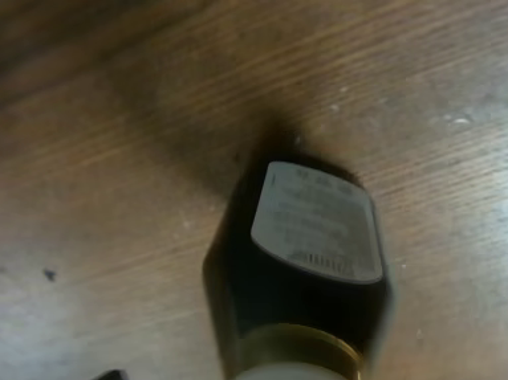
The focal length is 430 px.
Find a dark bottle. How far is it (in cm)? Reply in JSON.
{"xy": [296, 272], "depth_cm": 9.6}
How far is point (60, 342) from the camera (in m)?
0.205
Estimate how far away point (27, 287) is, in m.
0.187
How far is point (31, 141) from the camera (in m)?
0.150
